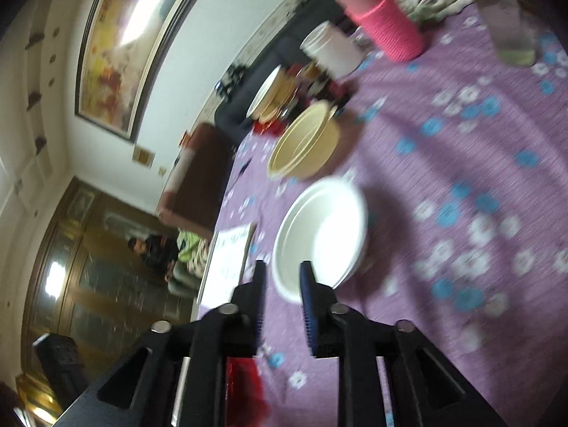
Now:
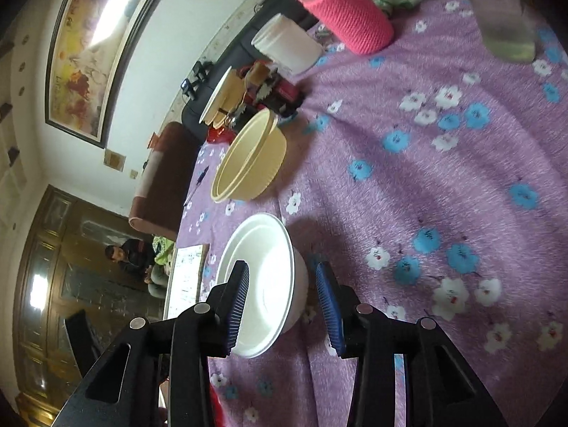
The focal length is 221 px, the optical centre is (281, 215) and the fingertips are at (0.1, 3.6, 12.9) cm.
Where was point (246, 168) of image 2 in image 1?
[308, 147]
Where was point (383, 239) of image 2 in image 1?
[428, 195]
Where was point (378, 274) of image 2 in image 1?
[425, 222]
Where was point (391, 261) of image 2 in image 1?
[435, 210]
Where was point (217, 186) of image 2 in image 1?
[273, 164]
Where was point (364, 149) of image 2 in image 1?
[406, 133]
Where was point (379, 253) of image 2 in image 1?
[426, 205]
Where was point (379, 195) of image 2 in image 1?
[421, 165]
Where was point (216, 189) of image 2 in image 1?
[273, 166]
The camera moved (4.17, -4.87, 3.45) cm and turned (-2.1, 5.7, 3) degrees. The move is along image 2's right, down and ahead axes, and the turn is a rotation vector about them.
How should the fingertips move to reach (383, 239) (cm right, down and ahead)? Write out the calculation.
In image 1: (428, 195)
Lens distortion: too large to triangulate
Depth by eye ≈ 14.7 cm
Right of the camera ≈ 7.4 cm
Down from the camera ≈ 1.7 cm
Offset = (right, down, depth) - fingertips = (7.4, 1.7, 14.7) - (0.1, 3.6, 12.9) = (7.3, -1.9, 1.8) cm
Would the fingertips close on that exact spot? no
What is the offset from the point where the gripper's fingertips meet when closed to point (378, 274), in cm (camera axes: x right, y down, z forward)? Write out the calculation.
In image 1: (425, 222)
Lens distortion: too large to triangulate
Depth by eye ≈ 14.1 cm
Right of the camera ≈ 6.9 cm
Down from the camera ≈ 4.2 cm
Offset = (right, down, depth) - fingertips = (6.9, 4.2, 14.1) - (0.1, 3.6, 12.9) = (6.8, 0.6, 1.2) cm
Would the fingertips close on that exact spot? no
